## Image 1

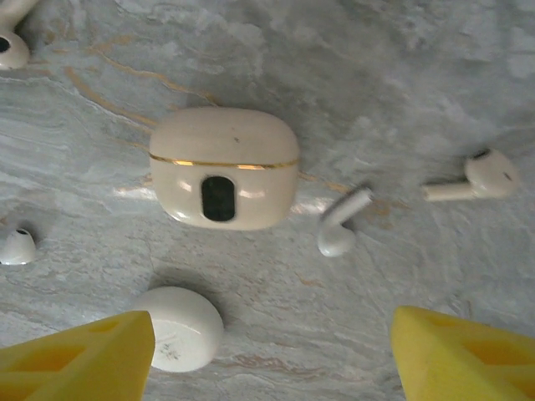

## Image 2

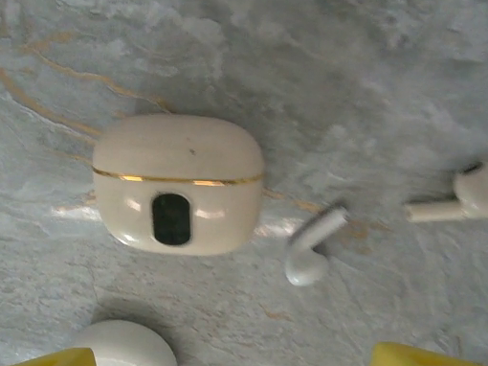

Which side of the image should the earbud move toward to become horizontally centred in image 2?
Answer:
left
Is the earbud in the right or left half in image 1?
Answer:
right
